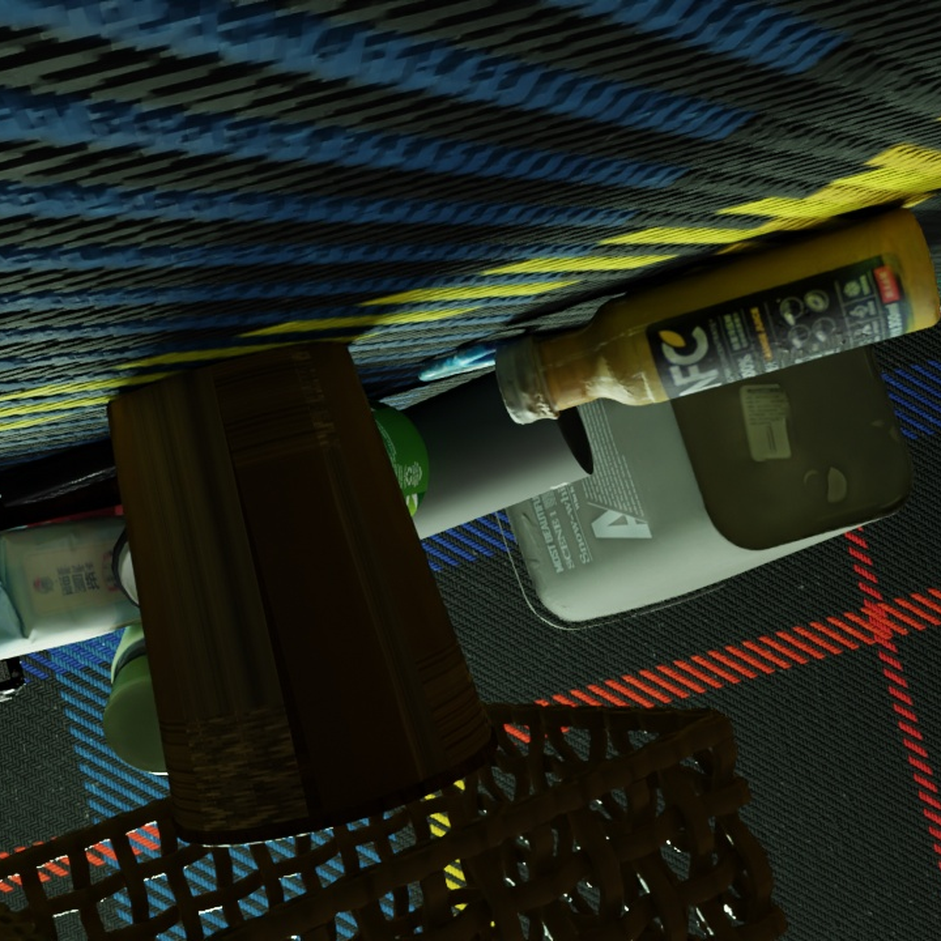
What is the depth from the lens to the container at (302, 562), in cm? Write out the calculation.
Edge pixels: (223, 362), (346, 822)
True size parallel to the image plane: about 19.0 cm
Size in pixels = sqrt((346 - 223)^2 + (822 - 362)^2) = 476 px
Focal length: about 1200 px
Depth = focal length * true size / size in pixels = 1200 * 19.0 / 476 = 47.9 cm
